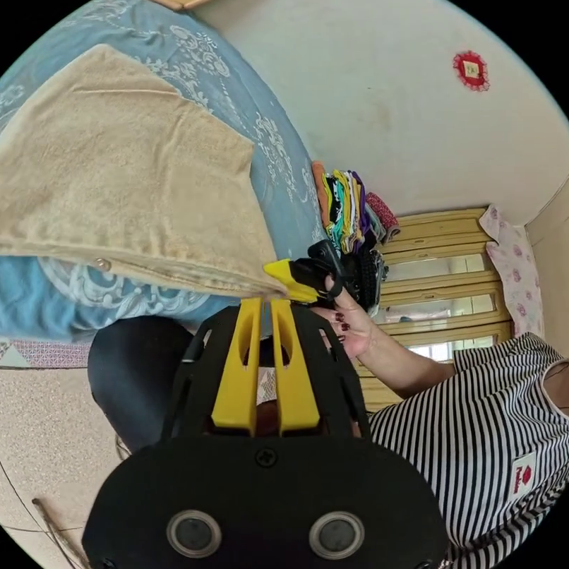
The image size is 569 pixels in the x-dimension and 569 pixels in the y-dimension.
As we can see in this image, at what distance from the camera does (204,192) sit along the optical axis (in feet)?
0.699

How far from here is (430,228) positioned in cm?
160.4

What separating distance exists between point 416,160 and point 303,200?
1.111 m

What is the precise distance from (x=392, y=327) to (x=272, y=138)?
72.19 inches

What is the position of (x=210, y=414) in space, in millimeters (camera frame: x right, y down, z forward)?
(-25, 45, 57)

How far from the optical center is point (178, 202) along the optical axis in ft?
0.557

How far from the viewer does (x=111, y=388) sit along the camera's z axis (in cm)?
13.9

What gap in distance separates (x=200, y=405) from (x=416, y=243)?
6.920 feet

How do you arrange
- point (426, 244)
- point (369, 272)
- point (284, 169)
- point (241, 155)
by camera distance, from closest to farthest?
point (241, 155), point (284, 169), point (369, 272), point (426, 244)

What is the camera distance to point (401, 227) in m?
1.740

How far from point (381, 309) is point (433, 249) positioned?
0.788m

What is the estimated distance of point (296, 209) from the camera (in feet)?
2.111

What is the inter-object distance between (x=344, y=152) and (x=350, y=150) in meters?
0.045

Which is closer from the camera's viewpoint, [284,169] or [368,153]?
[284,169]

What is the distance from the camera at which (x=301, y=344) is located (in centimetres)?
9.0

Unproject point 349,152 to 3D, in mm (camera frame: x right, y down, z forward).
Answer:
(454, -907, 1167)

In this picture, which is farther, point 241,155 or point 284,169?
point 284,169

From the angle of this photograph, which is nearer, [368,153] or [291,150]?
[291,150]

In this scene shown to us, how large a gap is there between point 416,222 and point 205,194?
2.078 meters

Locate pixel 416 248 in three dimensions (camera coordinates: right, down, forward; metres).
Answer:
(1.252, -0.372, 1.661)

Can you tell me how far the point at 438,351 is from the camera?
149.9cm

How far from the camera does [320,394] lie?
2.63 inches

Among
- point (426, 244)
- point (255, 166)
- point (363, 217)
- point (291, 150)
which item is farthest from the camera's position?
point (426, 244)
